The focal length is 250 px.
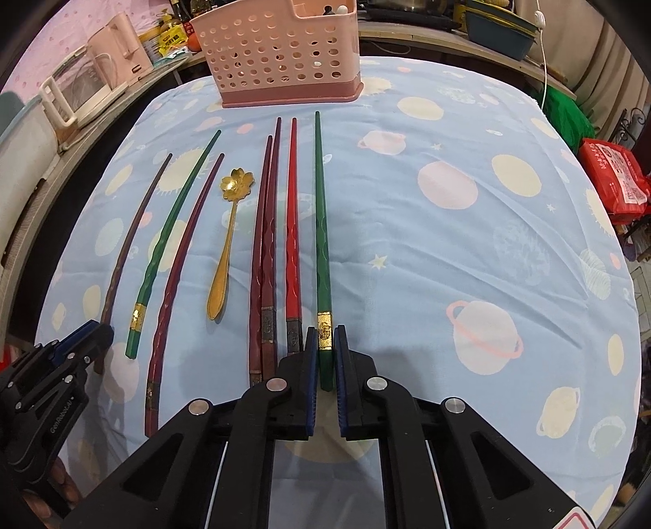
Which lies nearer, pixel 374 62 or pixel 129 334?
pixel 129 334

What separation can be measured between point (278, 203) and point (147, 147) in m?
0.272

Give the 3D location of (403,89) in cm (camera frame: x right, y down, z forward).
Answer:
(9.4, -22.6, 23.8)

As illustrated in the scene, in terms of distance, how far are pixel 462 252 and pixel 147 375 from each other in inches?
8.60

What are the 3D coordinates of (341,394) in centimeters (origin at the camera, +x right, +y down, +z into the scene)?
(0.5, 4.0, 7.8)

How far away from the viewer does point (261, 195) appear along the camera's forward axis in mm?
175

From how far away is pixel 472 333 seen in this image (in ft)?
0.388

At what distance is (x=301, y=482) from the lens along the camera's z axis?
0.309 feet

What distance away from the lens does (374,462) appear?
96 millimetres

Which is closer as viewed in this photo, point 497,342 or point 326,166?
point 497,342

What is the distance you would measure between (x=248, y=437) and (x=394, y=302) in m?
0.100

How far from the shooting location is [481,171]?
16.7cm

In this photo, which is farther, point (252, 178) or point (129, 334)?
point (252, 178)

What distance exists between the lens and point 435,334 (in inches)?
4.78

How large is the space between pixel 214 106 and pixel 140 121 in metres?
0.226

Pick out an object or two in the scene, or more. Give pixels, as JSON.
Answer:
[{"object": "red bag", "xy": [614, 179]}]

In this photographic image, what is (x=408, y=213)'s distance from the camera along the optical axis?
155mm

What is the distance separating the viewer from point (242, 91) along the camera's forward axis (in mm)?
242
